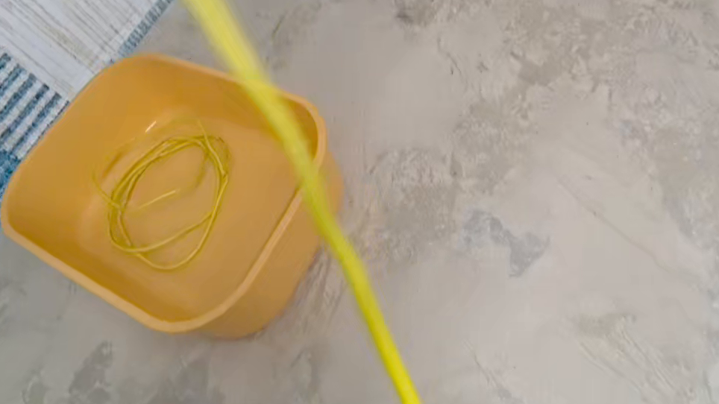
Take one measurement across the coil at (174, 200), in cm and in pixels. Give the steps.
Actual span ≈ 11.0 cm
Edge pixels: (107, 221), (227, 185)
Span in pixels = √((227 - 107)² + (221 - 185)²) = 125 px
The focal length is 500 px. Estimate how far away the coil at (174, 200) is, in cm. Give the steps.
Distance from the camera = focal length · actual span / span in pixels = 500 · 11.0 / 125 = 44.0 cm
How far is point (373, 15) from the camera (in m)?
0.48
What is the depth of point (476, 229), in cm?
34.7
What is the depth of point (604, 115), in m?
0.37
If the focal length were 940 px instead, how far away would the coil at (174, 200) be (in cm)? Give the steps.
Distance from the camera = focal length · actual span / span in pixels = 940 · 11.0 / 125 = 82.7 cm
